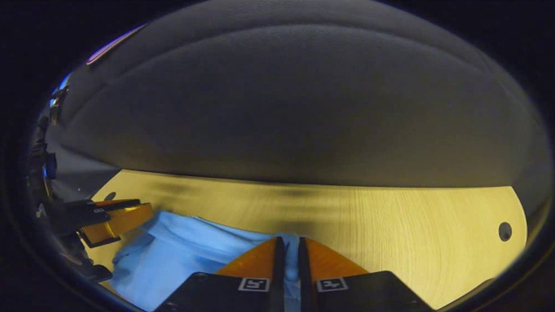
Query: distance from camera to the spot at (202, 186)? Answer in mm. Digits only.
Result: 330
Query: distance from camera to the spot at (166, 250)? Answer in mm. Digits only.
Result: 157
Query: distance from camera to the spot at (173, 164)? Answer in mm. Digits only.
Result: 325
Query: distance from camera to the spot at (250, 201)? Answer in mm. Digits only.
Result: 274
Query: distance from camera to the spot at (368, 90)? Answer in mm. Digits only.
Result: 116
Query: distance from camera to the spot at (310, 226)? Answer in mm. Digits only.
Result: 210
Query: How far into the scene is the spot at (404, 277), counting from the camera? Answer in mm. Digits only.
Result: 94
